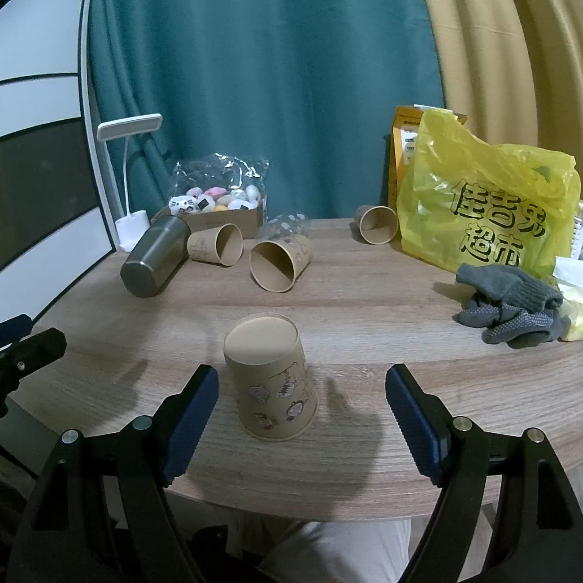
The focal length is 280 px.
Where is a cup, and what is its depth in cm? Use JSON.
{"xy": [272, 376], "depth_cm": 16.8}
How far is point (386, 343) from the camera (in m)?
0.281
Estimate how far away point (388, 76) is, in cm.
42.4
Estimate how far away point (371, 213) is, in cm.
47.8
